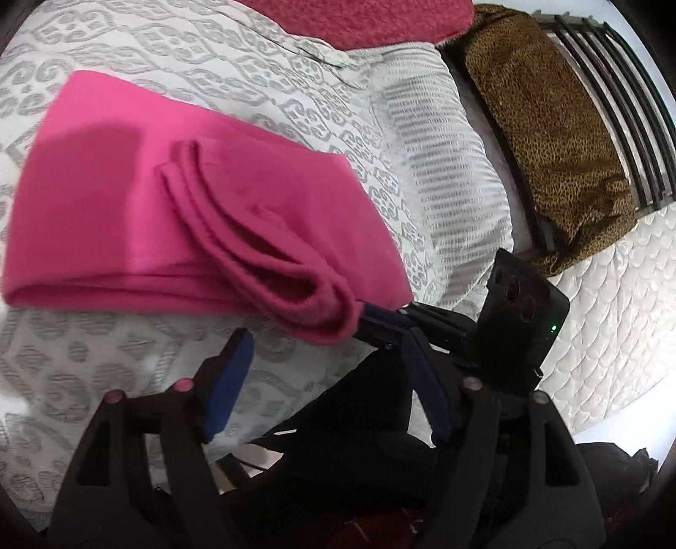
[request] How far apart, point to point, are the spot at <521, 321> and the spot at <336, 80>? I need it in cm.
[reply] Around 54.2 centimeters.
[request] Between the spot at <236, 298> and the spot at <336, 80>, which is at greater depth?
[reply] The spot at <336, 80>.
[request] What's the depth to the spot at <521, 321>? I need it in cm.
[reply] Around 11.6 centimeters.
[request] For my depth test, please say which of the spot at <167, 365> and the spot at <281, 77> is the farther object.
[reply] The spot at <281, 77>.
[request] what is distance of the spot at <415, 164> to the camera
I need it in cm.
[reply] Around 53.7 centimeters.
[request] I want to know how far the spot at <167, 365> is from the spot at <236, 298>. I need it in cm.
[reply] Around 6.4 centimeters.
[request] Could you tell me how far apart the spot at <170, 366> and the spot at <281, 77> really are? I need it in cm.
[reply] Around 39.9 centimeters.
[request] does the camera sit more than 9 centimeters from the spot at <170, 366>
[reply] Yes.
